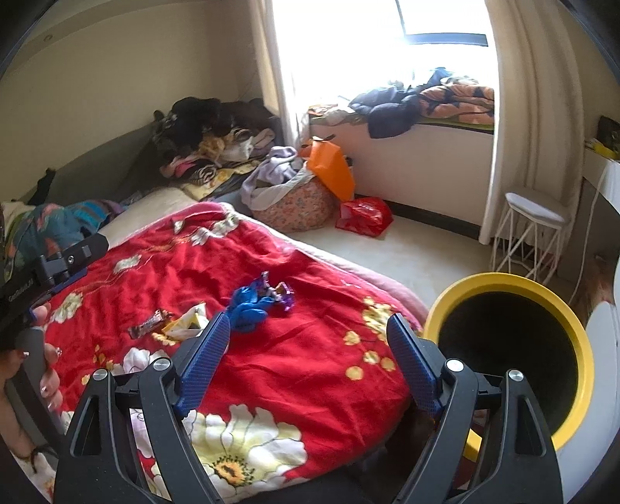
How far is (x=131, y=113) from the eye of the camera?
4.912ft

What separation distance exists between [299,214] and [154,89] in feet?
6.67

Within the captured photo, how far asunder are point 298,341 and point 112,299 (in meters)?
0.41

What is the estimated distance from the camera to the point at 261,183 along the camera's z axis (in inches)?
58.30

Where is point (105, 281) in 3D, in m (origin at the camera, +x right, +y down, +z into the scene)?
(-0.530, 0.070, 0.448)

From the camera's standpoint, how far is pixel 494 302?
263 millimetres

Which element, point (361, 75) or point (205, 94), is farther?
point (205, 94)

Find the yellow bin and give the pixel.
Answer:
[581,349]

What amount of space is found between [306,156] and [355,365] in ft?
4.96

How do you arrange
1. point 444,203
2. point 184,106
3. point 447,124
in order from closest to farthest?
point 447,124 → point 444,203 → point 184,106

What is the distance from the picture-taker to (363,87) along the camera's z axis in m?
1.52

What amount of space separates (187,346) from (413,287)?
1.07m

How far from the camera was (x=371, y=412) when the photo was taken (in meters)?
0.19

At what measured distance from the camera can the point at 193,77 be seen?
5.847 ft

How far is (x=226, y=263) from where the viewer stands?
1.314 feet

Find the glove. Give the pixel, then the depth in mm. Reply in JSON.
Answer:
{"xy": [248, 306], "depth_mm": 281}

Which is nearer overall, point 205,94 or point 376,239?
point 376,239

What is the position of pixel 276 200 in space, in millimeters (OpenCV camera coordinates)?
(-196, -333, 1431)

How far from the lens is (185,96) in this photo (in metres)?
1.81
